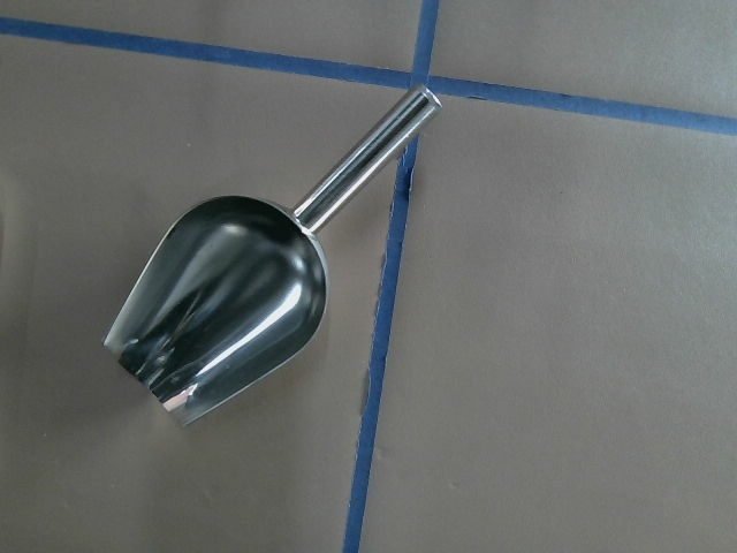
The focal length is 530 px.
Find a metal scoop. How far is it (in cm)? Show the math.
Position in the image: (225, 298)
Edges: (141, 382), (431, 92)
Apparent size = √((431 - 141)² + (382 - 92)²) = 410 px
Actual size ≈ 23.5 cm
Depth = focal length · actual size / apparent size = 530 · 23.5 / 410 = 30.4 cm
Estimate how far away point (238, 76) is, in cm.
32.3
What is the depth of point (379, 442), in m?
0.334
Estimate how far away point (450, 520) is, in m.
0.336
